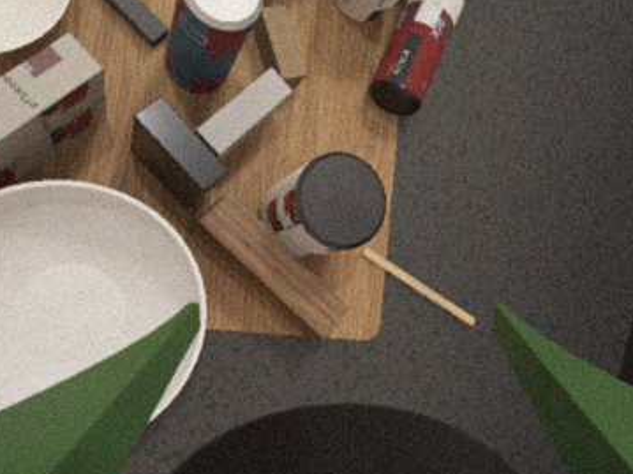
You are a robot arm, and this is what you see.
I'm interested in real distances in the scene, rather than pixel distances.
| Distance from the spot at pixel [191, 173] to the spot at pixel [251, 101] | 9.1 cm |
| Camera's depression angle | 69° |
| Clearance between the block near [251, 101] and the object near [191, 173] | 1.2 cm |
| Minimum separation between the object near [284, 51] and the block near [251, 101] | 1.4 cm |
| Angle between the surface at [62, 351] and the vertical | 90° |
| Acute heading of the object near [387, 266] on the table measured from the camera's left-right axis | 30° |
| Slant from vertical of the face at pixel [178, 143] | 90° |
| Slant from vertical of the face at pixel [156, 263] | 46° |
